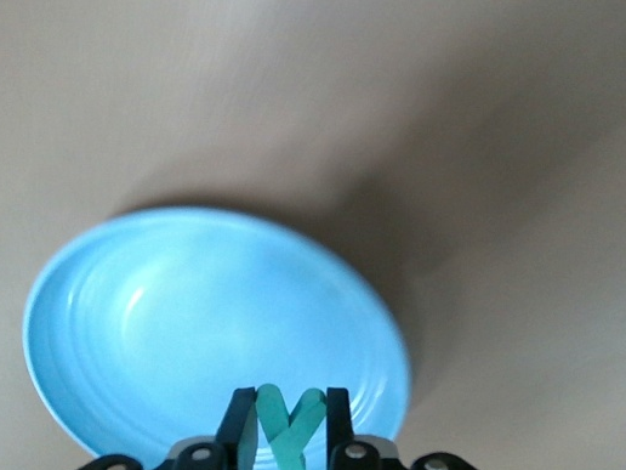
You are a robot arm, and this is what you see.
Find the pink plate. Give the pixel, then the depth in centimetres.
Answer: This image doesn't seem to have a pink plate in it.
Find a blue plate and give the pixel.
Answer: [170, 328]
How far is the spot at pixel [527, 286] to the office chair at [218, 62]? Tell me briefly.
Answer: No office chair in view, so I can't say.
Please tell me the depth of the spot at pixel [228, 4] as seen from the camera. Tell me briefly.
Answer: Depth: 18.7 cm.
